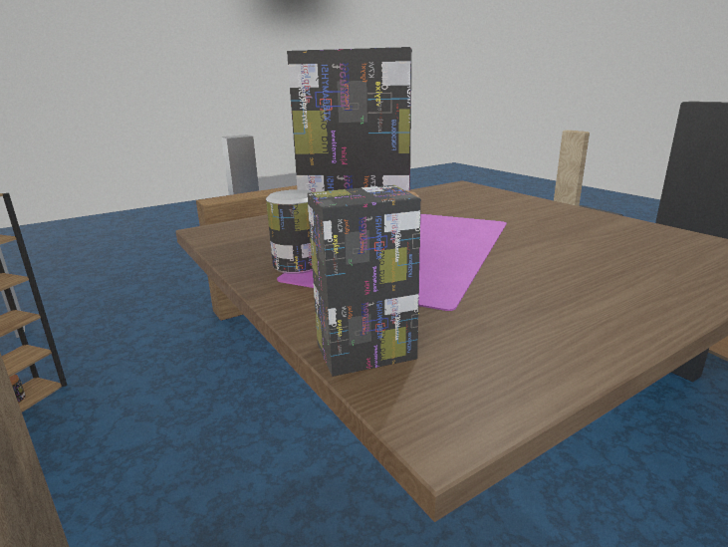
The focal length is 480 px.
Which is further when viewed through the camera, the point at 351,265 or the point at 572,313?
the point at 572,313

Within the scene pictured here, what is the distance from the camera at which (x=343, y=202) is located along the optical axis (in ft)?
1.346

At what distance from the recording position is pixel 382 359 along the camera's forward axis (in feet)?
1.538

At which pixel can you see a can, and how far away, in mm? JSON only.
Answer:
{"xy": [290, 231], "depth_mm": 666}

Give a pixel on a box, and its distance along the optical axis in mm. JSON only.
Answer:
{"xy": [351, 117], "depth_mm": 781}

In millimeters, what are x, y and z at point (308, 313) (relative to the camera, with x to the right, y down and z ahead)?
(-68, 49, 583)

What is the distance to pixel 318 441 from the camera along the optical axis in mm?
1643

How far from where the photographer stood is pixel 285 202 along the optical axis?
652 millimetres

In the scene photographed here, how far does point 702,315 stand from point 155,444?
5.419ft

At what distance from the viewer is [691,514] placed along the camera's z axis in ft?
4.397

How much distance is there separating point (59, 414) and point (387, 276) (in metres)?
1.883

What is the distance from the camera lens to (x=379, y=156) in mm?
799

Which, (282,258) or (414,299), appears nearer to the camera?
(414,299)

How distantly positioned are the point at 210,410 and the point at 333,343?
154.2 cm

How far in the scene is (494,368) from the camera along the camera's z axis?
0.465 meters

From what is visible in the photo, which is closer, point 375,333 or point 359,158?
point 375,333

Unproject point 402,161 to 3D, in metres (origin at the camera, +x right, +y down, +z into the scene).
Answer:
(0.065, -0.188, 0.797)

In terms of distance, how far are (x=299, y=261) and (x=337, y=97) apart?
0.288 m

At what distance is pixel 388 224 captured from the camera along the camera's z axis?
1.373 ft
